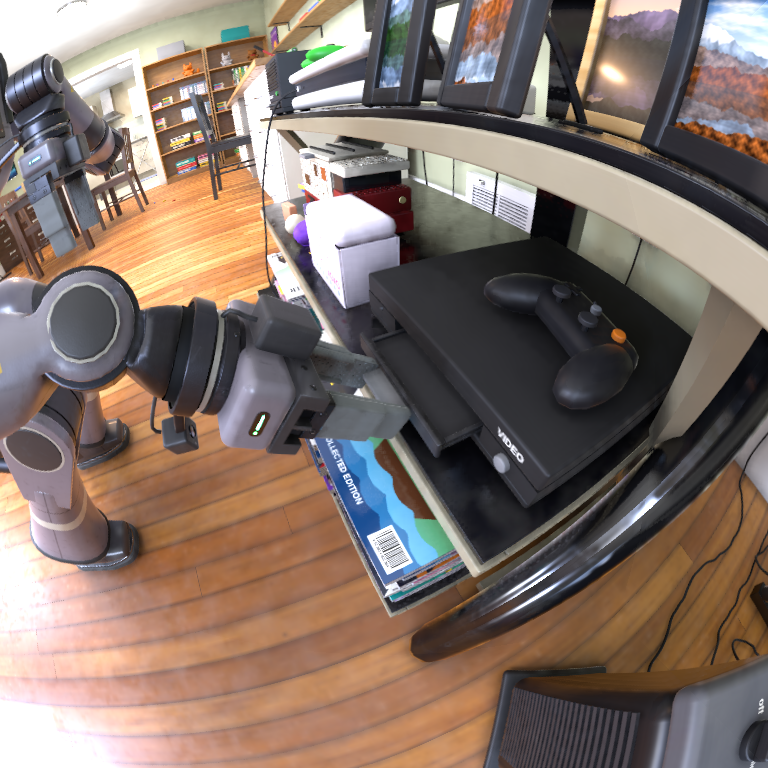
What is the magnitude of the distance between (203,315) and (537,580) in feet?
1.187

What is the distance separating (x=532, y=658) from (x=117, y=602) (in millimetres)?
747

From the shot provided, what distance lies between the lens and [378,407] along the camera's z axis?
0.765ft

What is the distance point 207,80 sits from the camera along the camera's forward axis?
2.907 meters

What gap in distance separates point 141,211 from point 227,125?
2.170 m

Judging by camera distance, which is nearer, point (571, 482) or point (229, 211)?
point (571, 482)

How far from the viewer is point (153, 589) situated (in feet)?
1.509

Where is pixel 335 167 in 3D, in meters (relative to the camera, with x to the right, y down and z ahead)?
(-0.073, -0.327, 0.447)

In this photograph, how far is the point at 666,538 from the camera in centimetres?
47.2

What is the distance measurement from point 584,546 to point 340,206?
46.0cm

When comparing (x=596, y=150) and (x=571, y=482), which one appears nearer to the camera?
(x=596, y=150)

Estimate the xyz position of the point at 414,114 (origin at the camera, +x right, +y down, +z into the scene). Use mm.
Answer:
(20, -172, 173)

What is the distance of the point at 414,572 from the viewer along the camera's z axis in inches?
10.02

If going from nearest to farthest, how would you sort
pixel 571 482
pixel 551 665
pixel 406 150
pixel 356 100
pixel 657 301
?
1. pixel 571 482
2. pixel 356 100
3. pixel 551 665
4. pixel 657 301
5. pixel 406 150

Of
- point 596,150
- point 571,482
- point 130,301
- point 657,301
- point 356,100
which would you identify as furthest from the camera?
point 657,301

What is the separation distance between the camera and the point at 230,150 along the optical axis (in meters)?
3.777

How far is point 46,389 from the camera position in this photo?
115 millimetres

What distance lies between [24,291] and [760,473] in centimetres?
165.2

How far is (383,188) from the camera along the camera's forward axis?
18.61 inches

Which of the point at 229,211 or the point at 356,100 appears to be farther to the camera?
the point at 229,211

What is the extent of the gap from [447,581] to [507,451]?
27.9 cm

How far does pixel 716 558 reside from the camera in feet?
1.331

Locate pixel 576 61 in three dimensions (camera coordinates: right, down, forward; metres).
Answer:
(0.280, -0.469, 0.285)
